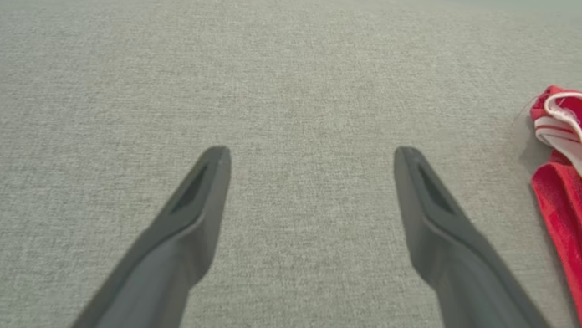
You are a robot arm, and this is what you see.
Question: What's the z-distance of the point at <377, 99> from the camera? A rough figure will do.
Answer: Approx. 26 cm.

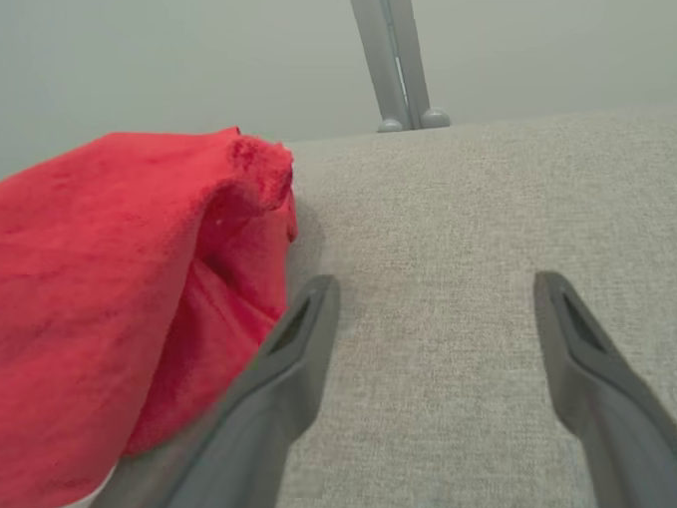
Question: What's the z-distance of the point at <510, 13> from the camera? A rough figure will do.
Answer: Approx. 57 cm.

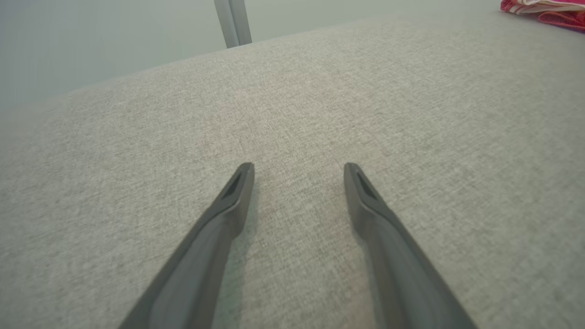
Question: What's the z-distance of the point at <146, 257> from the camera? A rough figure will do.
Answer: Approx. 9 cm.

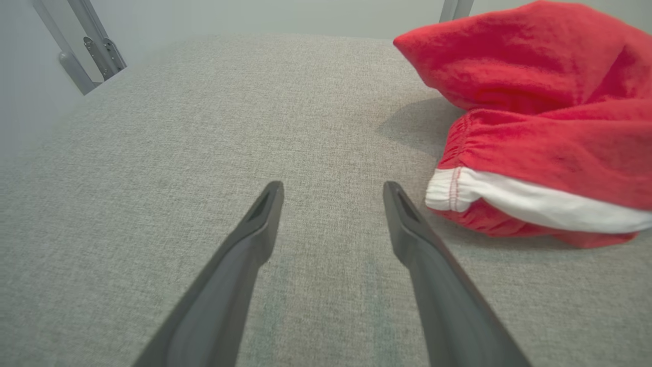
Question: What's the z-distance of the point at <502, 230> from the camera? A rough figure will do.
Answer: Approx. 13 cm.

